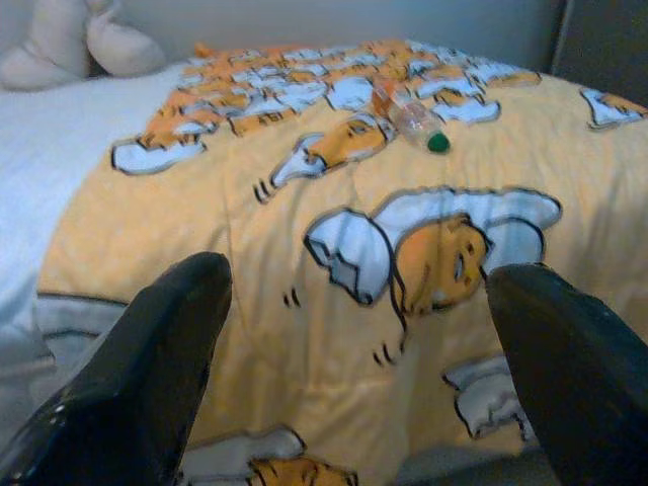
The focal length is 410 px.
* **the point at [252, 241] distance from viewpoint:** 43.9 centimeters
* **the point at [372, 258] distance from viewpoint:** 45.4 centimeters
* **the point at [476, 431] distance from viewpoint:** 57.9 centimeters
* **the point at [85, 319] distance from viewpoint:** 40.6 centimeters
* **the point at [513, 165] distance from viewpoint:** 52.6 centimeters
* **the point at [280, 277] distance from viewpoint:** 43.8 centimeters
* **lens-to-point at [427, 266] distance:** 46.1 centimeters
